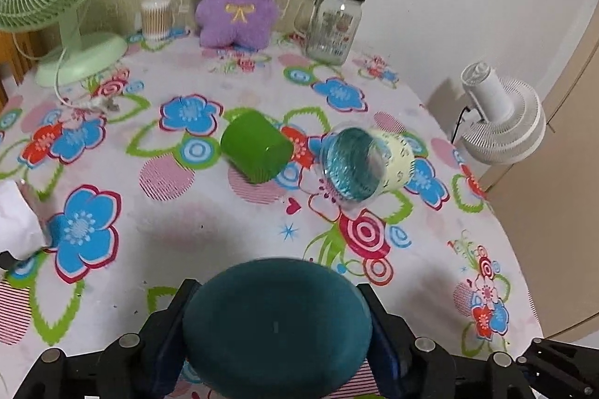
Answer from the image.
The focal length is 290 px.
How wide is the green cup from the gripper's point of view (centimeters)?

6.4cm

